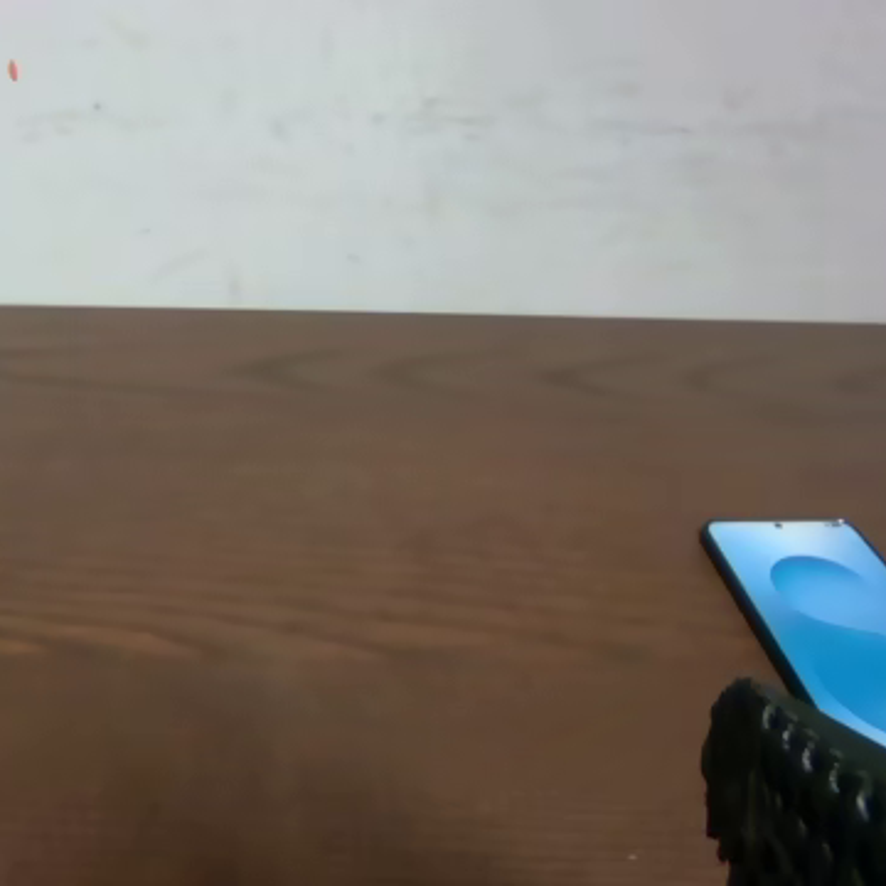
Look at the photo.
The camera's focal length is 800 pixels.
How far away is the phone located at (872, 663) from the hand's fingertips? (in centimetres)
31.0 cm
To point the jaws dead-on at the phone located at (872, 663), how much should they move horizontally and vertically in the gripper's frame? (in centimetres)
right 21.4 cm, then down 14.4 cm
